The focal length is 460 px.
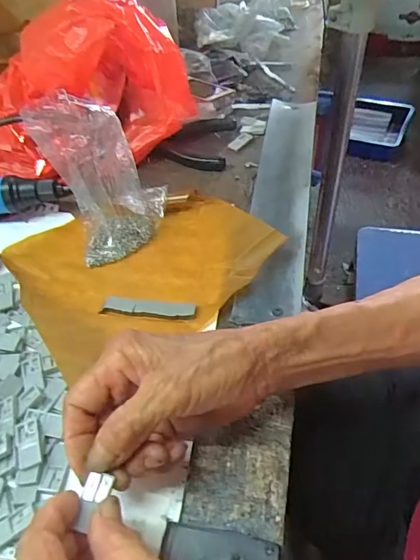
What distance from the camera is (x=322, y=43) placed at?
0.72 m

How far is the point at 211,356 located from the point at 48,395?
0.13m

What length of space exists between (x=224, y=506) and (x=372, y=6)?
69.6 cm

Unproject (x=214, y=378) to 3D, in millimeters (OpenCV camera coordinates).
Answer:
(2, 49, 228)

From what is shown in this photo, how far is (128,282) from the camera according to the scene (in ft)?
1.24

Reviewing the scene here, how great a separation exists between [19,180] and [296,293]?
0.28m

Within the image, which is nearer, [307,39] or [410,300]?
[410,300]

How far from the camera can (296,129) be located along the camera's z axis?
509mm

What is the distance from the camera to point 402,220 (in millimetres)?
1497

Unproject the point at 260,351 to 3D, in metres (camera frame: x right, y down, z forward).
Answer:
(0.027, 0.038, 0.244)

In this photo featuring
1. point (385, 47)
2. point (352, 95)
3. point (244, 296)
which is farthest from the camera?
point (385, 47)

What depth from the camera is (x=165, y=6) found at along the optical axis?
681 millimetres

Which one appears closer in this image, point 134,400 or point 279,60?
point 134,400

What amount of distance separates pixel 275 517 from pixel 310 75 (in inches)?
21.87

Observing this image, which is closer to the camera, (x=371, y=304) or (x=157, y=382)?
(x=157, y=382)

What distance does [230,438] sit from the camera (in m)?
0.28

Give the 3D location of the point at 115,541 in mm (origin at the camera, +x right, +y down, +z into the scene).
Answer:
(-40, 112, 196)

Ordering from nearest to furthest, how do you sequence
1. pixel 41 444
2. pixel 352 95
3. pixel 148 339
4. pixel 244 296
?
1. pixel 148 339
2. pixel 41 444
3. pixel 244 296
4. pixel 352 95

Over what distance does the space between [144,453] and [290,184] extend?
301mm

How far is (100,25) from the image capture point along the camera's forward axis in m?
0.47

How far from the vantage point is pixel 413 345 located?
284 mm

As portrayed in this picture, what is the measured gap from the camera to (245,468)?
0.27 metres

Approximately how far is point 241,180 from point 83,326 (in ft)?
0.74
